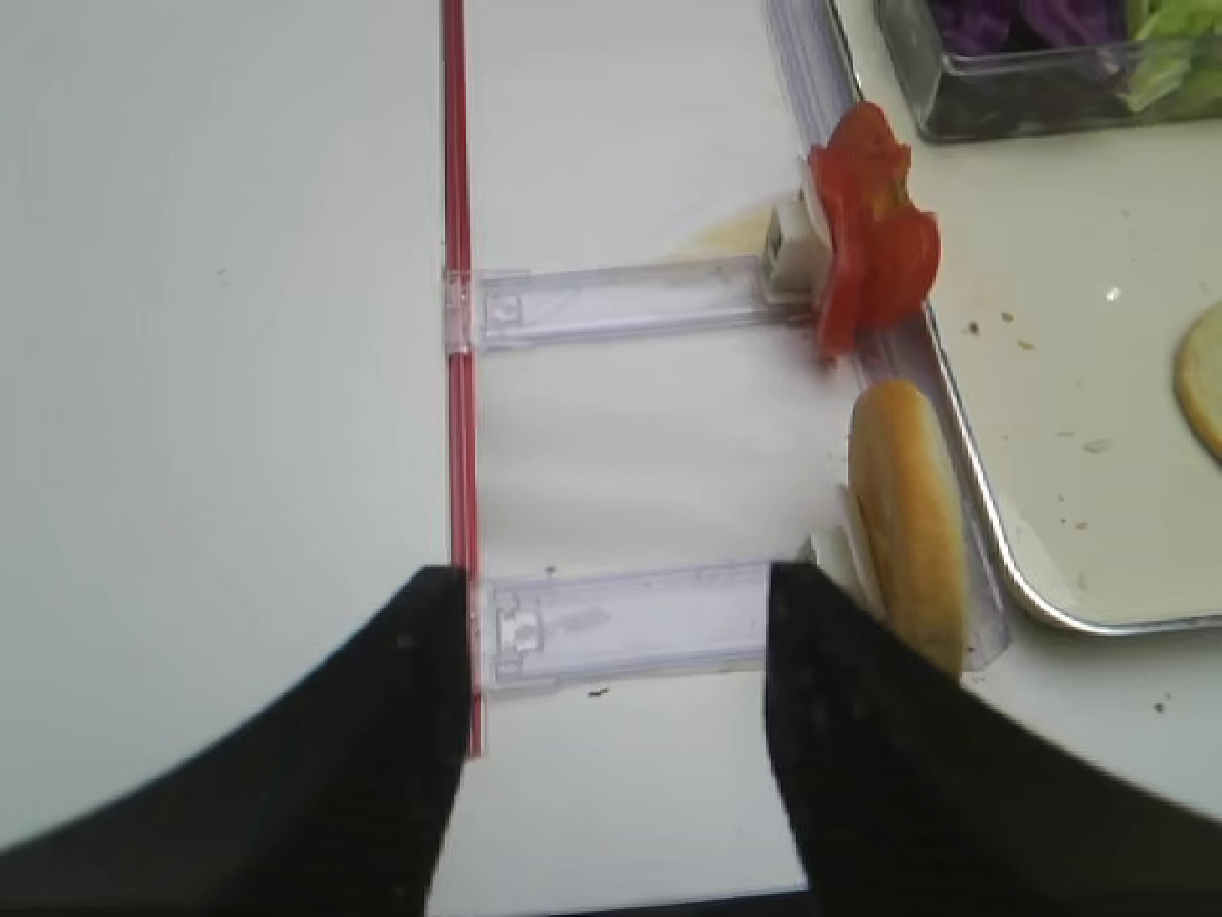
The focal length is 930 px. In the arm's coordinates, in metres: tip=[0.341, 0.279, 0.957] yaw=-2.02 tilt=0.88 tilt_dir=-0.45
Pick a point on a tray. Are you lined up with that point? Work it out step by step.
Tray: pixel (1043, 608)
Spot straight below the gripper: (611, 810)
Gap right in the image: about 0.139 m
Gap up in the image: about 0.056 m
Image right, in the arm's axes = (cos(yaw), sin(yaw)) = (cos(-2.02), sin(-2.02)) = (-0.434, -0.901)
Image up, in the arm's axes = (-sin(yaw), cos(yaw)) = (0.901, -0.434)
Move = gap right * image right + gap up * image up = 0.139 * (-0.434, -0.901) + 0.056 * (0.901, -0.434) = (-0.010, -0.150) m
Target = tip + move = (0.341, 0.279) + (-0.010, -0.150) = (0.331, 0.129) m
Distance to move = sqrt((-0.010)^2 + (-0.150)^2) = 0.150 m
Lined up (within 0.02 m)? 0.150 >= 0.02, so no
